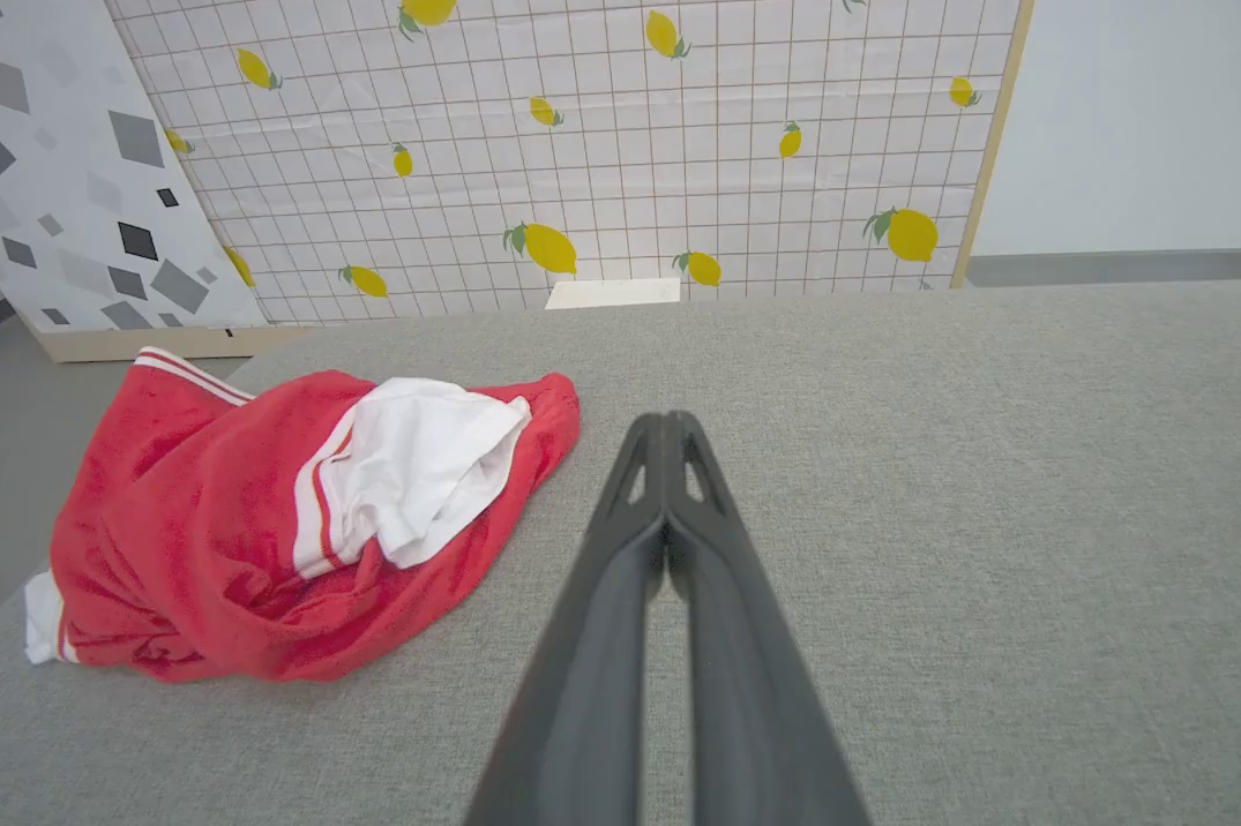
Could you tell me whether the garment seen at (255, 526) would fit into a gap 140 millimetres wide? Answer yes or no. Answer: no
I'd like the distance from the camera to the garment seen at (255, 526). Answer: 209 millimetres
